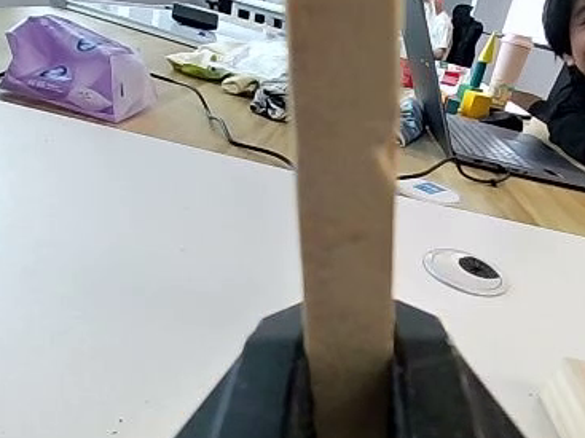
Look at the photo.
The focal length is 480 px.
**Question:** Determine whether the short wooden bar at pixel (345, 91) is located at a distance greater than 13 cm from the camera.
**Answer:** no

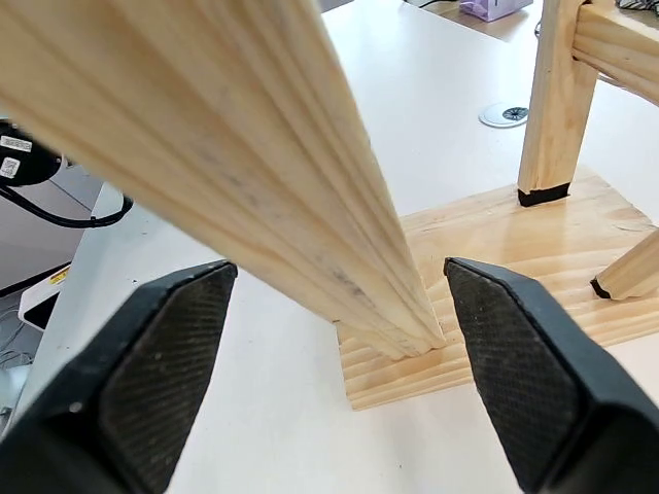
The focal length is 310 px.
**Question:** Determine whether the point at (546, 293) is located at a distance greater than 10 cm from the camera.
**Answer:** no

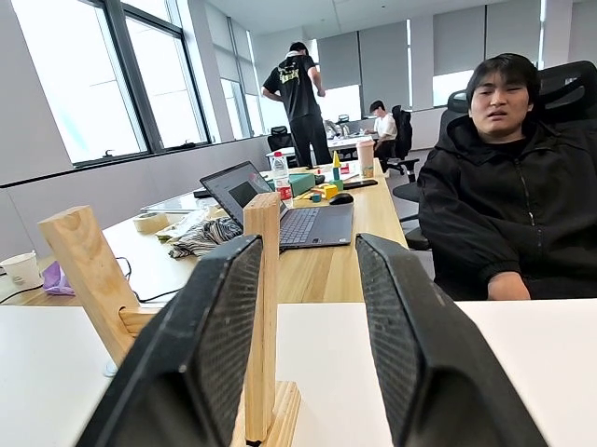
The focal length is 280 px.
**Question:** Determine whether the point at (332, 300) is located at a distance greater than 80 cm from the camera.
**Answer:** no

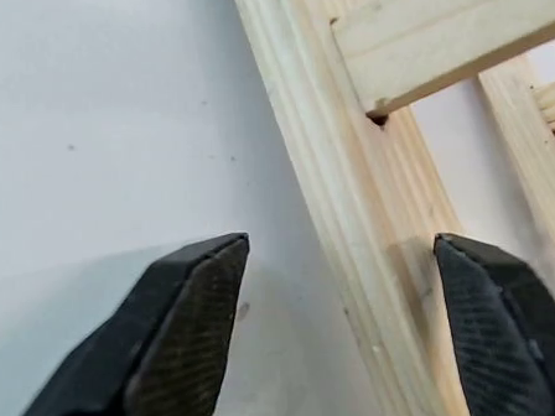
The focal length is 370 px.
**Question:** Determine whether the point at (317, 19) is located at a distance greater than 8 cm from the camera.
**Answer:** yes

